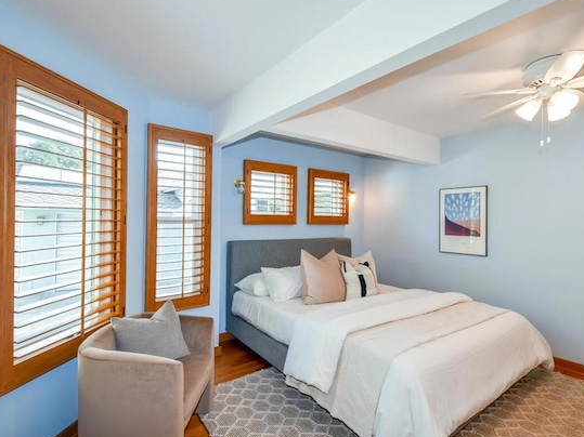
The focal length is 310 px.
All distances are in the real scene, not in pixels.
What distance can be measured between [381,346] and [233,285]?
195cm

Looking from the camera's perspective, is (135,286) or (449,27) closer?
(449,27)

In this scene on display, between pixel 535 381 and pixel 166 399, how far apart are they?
10.4 ft

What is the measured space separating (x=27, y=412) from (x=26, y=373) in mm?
253

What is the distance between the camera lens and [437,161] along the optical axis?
162 inches

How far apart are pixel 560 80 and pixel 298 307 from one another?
8.35 ft

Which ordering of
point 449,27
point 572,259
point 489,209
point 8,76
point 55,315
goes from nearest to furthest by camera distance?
point 449,27
point 8,76
point 55,315
point 572,259
point 489,209

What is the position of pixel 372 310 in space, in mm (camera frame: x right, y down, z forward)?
(667, 774, 2591)

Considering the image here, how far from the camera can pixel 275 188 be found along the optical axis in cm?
402

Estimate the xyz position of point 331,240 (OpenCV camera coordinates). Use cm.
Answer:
(56, 32, 446)

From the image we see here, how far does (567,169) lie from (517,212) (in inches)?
23.6

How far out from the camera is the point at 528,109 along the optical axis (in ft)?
7.61

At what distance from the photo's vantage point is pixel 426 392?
1757 mm

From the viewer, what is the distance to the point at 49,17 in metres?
1.63

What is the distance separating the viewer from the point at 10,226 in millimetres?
1544

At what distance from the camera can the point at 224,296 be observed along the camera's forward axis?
11.8 feet

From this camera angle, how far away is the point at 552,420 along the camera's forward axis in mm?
2305

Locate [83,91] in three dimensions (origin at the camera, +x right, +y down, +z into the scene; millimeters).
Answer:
(-1387, -848, 2002)

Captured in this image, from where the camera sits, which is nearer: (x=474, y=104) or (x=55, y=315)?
(x=55, y=315)

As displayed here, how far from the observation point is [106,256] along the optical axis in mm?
2322

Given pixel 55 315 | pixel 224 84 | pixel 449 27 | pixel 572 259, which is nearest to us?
pixel 449 27

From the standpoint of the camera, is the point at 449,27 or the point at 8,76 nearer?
the point at 449,27

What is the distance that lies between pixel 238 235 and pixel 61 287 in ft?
6.69
